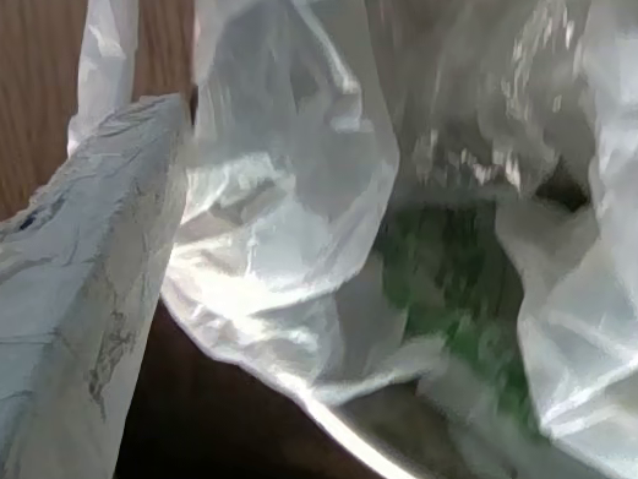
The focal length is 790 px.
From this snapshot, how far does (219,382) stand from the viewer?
538 mm

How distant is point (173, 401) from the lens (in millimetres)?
548

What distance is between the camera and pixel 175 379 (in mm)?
540

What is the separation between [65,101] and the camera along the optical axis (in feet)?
1.500

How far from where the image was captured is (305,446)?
556 mm

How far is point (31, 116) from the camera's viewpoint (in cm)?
46.4

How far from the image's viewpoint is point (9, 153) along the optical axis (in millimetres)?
476

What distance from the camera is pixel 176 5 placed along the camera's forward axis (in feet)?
1.394

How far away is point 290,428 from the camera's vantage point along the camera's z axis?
54.9cm
